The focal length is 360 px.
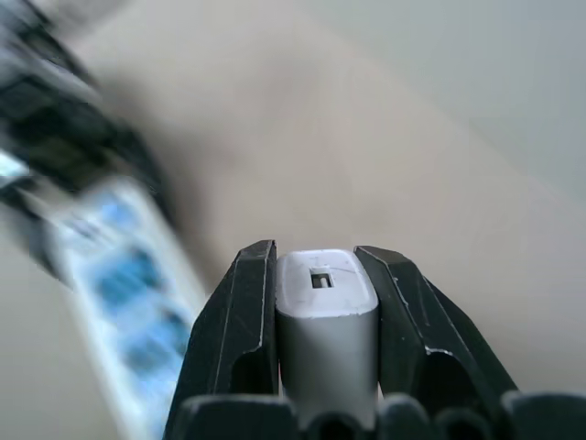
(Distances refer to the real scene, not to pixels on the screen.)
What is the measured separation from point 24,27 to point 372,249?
0.827 ft

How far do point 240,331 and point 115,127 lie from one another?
19.3cm

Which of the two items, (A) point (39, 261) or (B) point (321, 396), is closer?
(B) point (321, 396)

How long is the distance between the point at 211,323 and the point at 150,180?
0.527 ft

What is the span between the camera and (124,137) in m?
0.21

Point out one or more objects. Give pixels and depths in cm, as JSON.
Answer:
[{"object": "charger", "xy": [325, 316], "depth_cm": 7.0}]

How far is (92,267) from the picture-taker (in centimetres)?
18.0

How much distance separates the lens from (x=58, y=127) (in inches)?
7.73

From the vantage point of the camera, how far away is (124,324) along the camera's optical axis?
0.17m

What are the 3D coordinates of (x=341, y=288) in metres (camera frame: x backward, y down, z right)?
(-0.078, 0.015, 0.012)

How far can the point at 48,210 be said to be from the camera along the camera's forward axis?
19.8cm

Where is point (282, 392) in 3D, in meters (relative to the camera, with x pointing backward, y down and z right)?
(-0.071, 0.034, -0.001)

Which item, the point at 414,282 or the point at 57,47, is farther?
the point at 57,47

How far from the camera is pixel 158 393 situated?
0.494 ft

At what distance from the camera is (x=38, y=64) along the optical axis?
0.20m

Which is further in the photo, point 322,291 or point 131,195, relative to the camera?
point 131,195

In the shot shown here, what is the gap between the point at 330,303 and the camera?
7.3 centimetres
